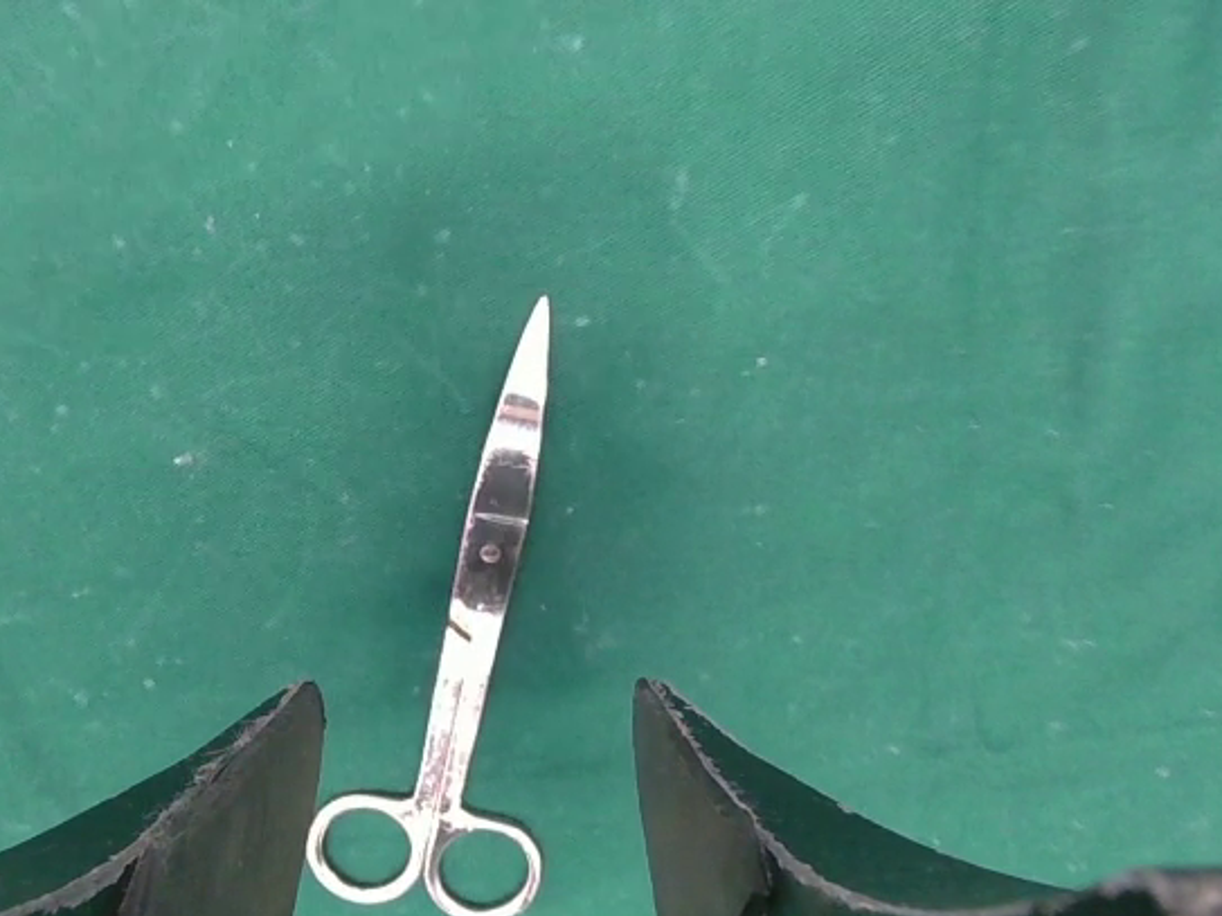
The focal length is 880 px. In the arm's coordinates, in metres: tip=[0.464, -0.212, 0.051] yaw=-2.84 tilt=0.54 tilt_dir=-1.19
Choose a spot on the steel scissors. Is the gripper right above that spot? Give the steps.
Steel scissors: pixel (435, 820)
Going straight down, the gripper lands at: (491, 627)
Gap right in the picture: about -0.012 m
Gap up in the picture: about -0.045 m
Picture right, in the arm's axes = (cos(yaw), sin(yaw)) = (cos(-2.84), sin(-2.84)) = (-0.955, -0.297)
Picture up, in the arm's axes = (-sin(yaw), cos(yaw)) = (0.297, -0.955)
Move = gap right * picture right + gap up * picture up = -0.012 * (-0.955, -0.297) + (-0.045) * (0.297, -0.955) = (-0.002, 0.047) m
New position = tip + move = (0.464, -0.212) + (-0.002, 0.047) = (0.462, -0.165) m
Distance to move = sqrt((-0.002)^2 + 0.047^2) = 0.047 m
Lined up (within 0.02 m)? 0.047 >= 0.02, so no
